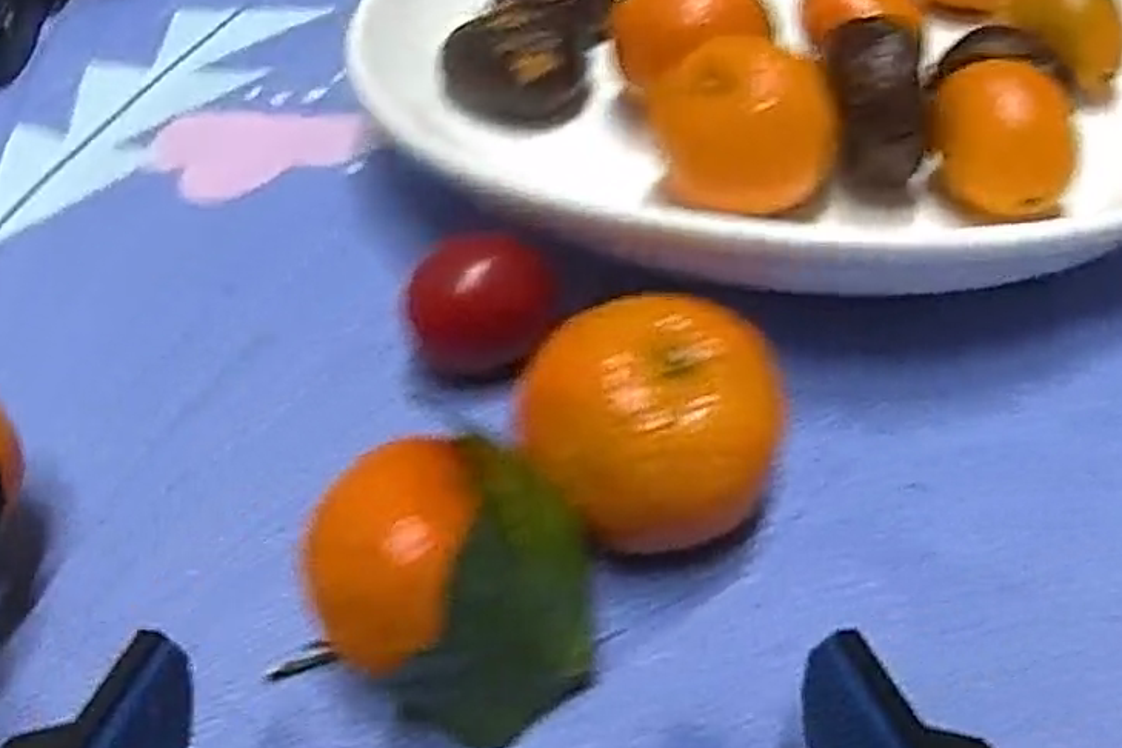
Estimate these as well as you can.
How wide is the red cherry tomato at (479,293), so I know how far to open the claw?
approximately 3.1 centimetres
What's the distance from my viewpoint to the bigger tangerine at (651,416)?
approximately 14.4 centimetres
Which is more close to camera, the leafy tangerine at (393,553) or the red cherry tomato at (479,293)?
the leafy tangerine
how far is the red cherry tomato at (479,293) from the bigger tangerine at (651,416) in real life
approximately 5.3 centimetres
